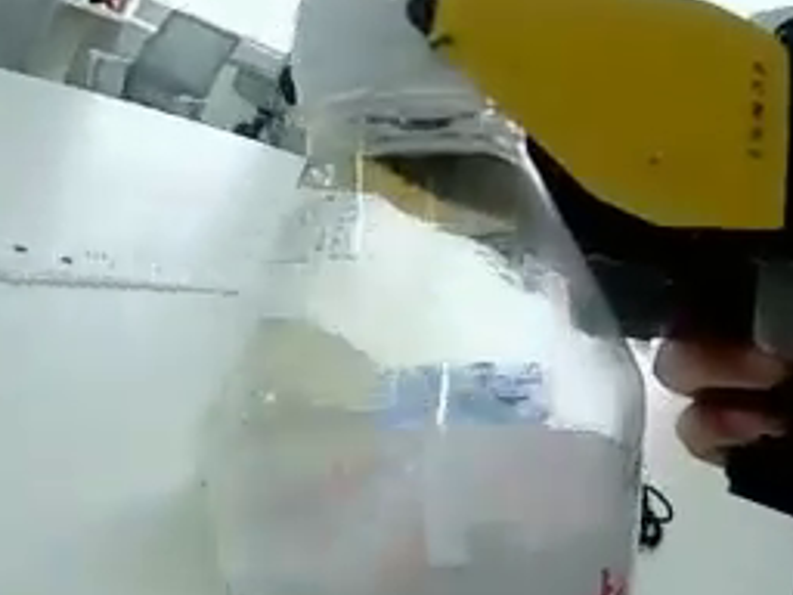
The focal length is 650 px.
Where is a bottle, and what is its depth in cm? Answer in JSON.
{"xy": [435, 398], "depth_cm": 6.8}
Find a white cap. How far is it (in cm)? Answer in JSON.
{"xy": [357, 41], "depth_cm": 6.7}
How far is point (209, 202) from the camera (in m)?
0.649
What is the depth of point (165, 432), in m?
0.289
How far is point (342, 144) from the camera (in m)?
0.075
